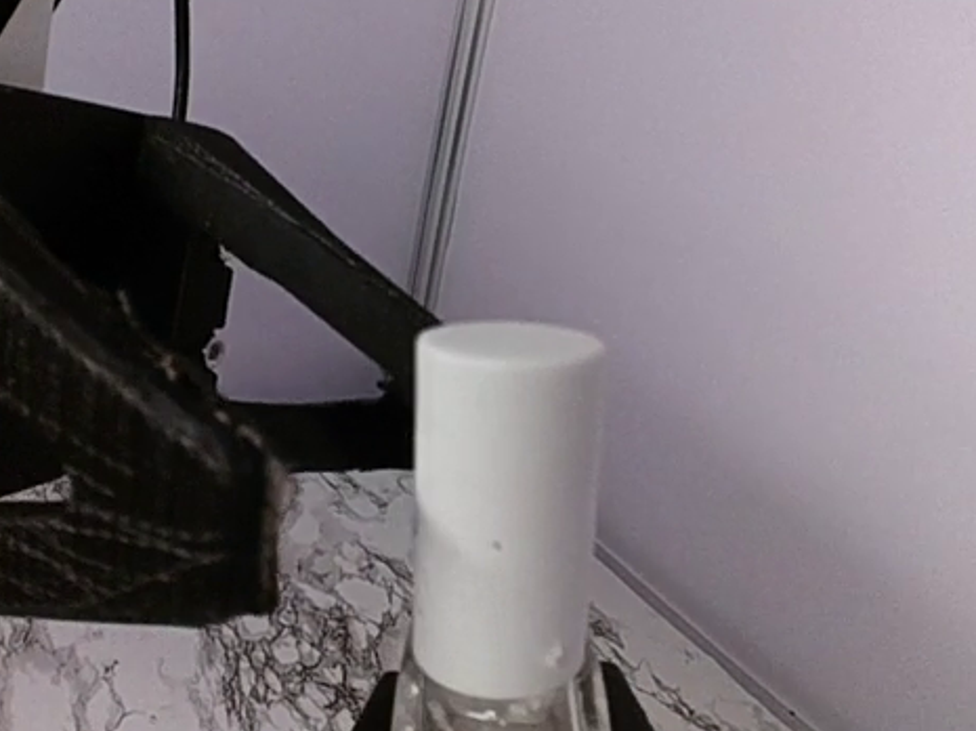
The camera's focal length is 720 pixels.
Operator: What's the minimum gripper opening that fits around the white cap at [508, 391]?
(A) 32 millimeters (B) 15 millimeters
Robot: B
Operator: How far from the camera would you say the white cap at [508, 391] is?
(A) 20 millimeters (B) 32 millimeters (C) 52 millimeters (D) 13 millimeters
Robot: C
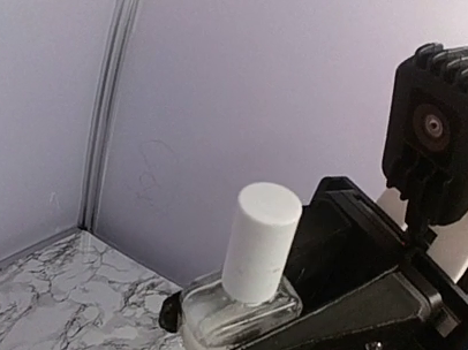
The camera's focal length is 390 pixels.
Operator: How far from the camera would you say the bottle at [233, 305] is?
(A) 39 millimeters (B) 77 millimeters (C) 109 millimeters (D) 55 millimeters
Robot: C
